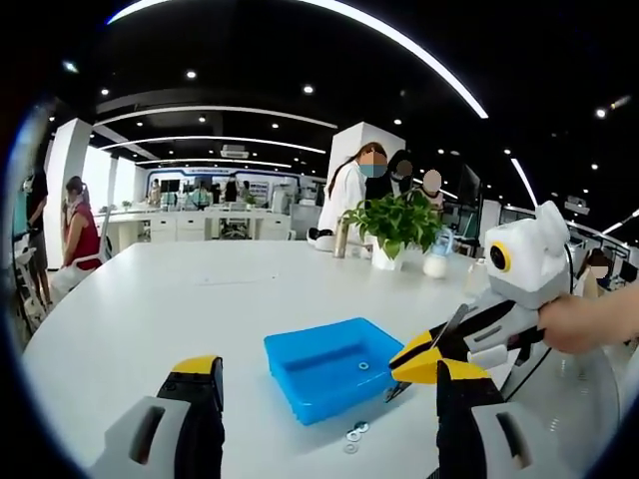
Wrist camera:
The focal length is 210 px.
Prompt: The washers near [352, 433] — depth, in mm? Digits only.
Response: 171

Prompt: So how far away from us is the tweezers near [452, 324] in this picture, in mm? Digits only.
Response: 157

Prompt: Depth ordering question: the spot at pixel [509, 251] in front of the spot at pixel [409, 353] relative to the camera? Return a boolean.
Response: True

